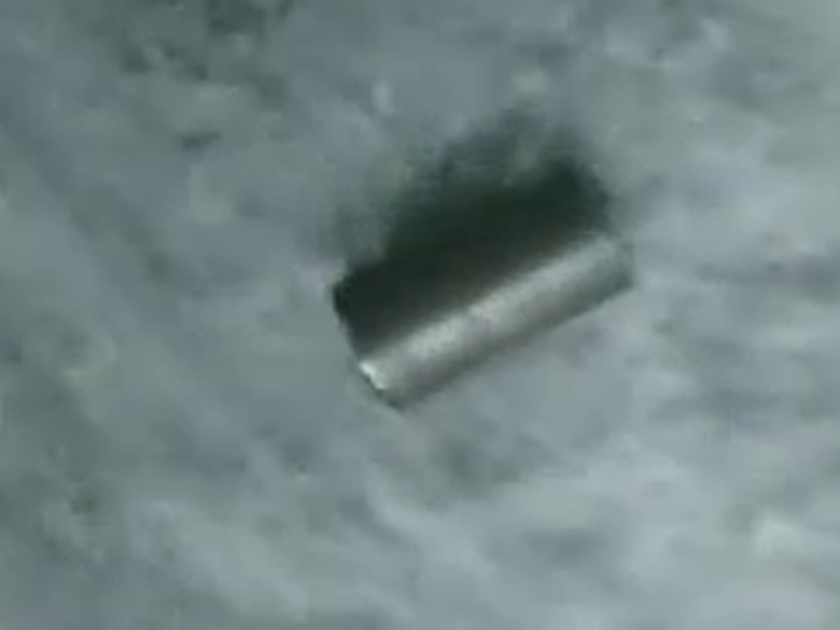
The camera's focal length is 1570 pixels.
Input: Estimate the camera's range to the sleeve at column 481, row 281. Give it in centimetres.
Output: 19.0
